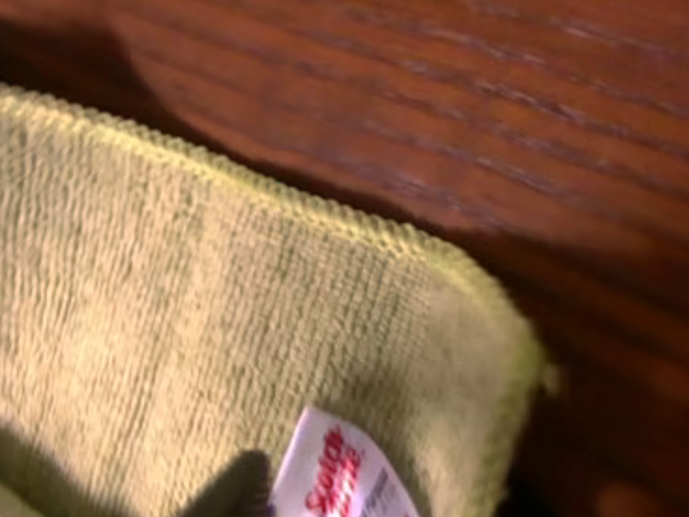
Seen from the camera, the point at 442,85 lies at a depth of 9.8 cm.
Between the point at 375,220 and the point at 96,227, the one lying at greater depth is the point at 96,227.
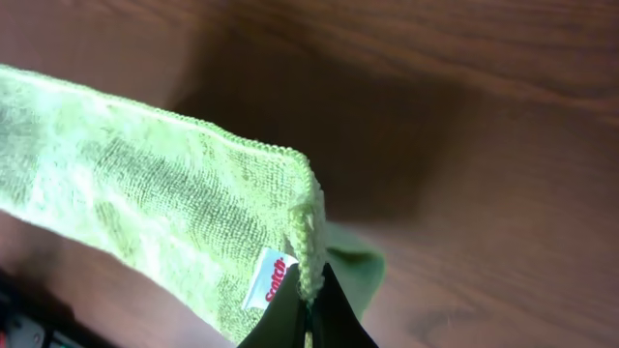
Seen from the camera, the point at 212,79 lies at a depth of 34.5 cm.
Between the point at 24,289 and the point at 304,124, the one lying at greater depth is the point at 24,289.
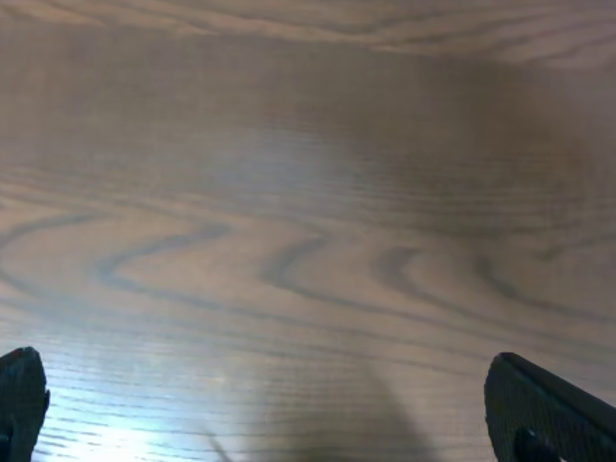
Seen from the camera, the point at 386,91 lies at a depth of 41.3 cm.
